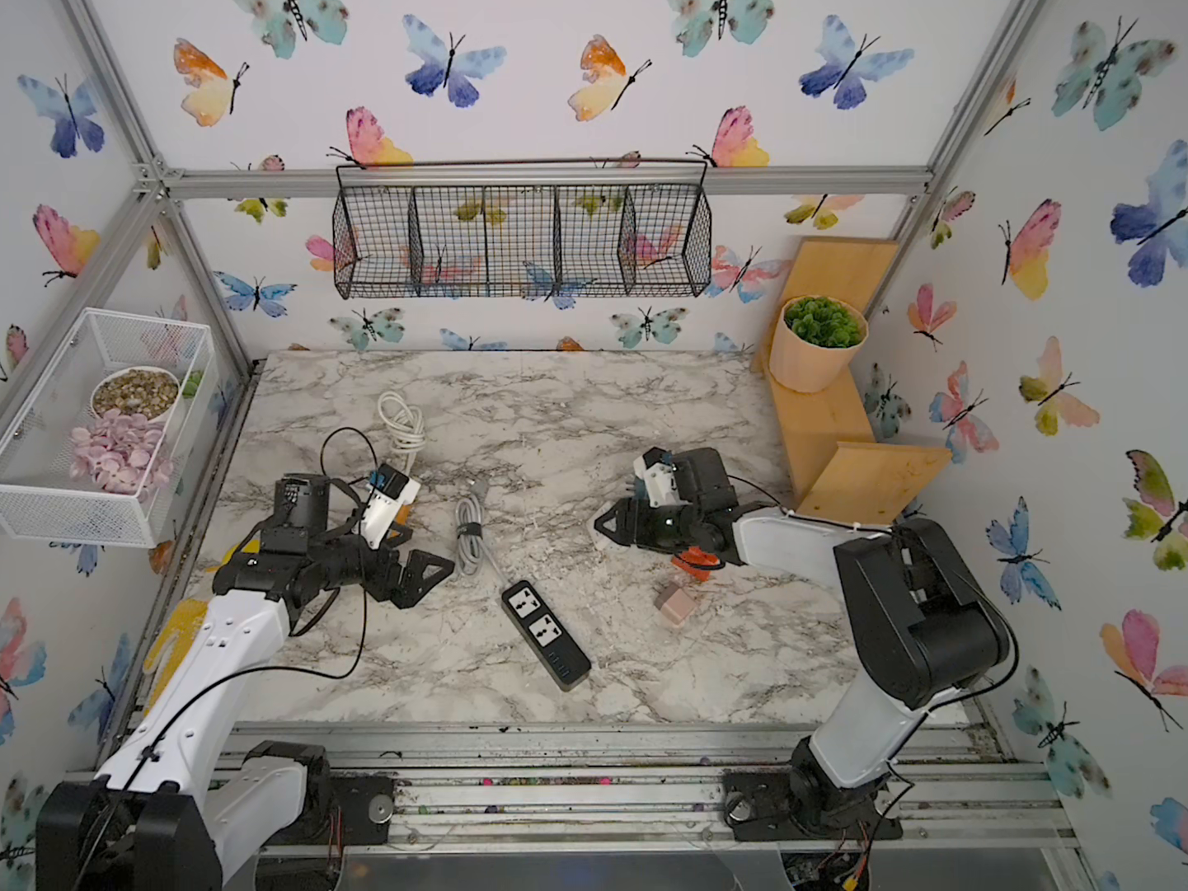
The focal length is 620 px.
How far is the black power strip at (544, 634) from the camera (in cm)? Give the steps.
Opposite edges: (503, 586), (584, 682)
Actual span ≈ 16.8 cm
Span in pixels = √((584 - 503)² + (682 - 586)²) = 126 px
Depth = focal length × actual span / span in pixels = 620 × 16.8 / 126 = 82.7 cm
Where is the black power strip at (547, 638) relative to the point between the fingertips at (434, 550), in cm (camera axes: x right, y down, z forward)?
14.8, 13.5, 6.3
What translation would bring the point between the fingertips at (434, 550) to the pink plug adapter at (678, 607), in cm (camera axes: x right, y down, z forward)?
33.9, 10.4, 10.2
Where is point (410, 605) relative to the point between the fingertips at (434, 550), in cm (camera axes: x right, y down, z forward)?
-1.7, 4.4, -9.3
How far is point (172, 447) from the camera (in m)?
0.70
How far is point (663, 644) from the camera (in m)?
0.88
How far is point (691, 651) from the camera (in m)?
0.88
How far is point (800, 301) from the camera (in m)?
1.06
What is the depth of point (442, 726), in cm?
83.6
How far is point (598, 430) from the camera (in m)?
1.13
